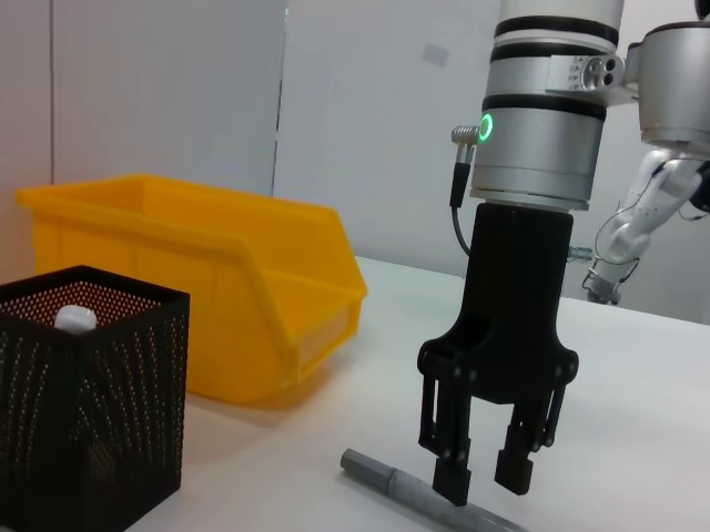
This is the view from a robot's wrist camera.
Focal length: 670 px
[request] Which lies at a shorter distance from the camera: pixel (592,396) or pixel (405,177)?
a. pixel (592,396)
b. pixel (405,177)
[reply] a
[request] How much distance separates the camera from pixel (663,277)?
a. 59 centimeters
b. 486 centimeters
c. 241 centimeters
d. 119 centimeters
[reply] c
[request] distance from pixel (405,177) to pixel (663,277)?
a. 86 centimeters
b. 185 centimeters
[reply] b
